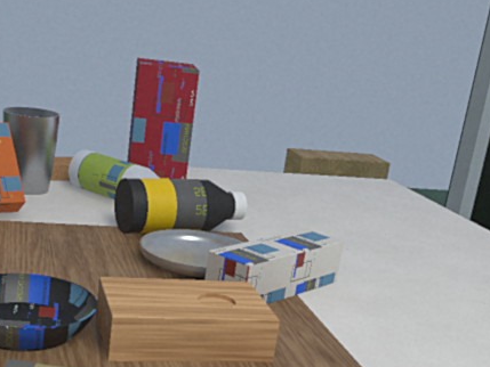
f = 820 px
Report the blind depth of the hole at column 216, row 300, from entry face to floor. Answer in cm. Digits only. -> 0.3
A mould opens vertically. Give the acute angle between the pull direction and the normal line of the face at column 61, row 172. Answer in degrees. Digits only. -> 90
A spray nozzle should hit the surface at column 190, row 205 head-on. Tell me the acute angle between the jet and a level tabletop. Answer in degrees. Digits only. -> 17
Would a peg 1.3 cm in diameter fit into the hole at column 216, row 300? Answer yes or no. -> yes
